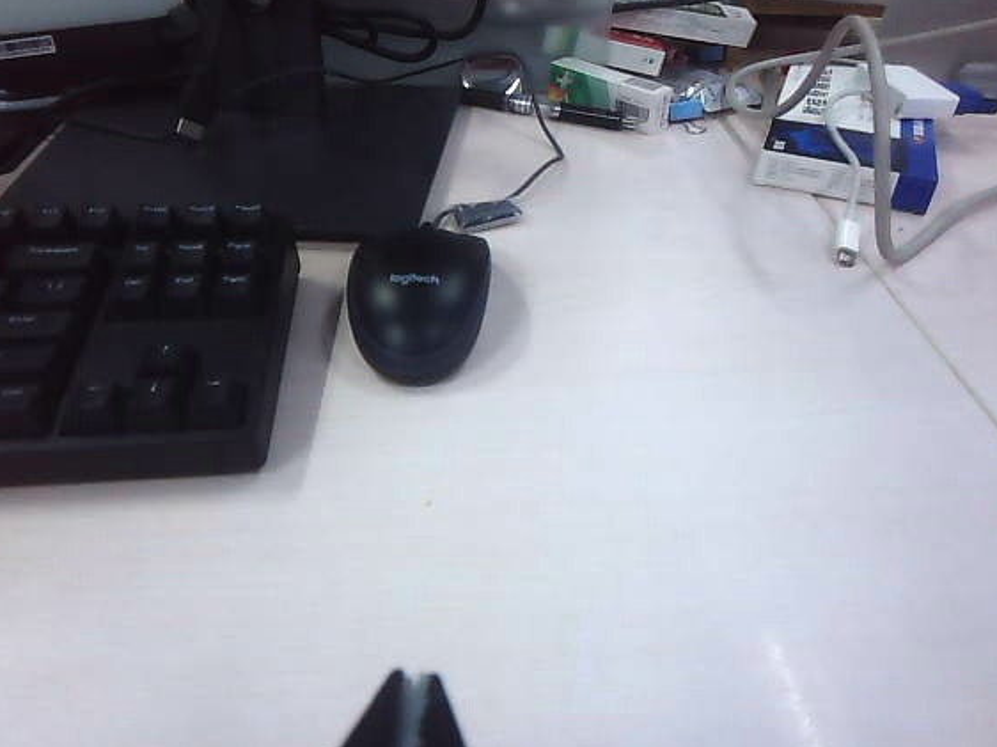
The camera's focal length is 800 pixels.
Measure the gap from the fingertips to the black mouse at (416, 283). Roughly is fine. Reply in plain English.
Straight-line range from the fingertips to the black mouse at (416, 283): 24 cm.
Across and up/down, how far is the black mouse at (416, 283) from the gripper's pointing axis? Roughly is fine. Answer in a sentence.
Aligning the claw with the black mouse at (416, 283) in the tool frame takes 2 cm left and 5 cm down.
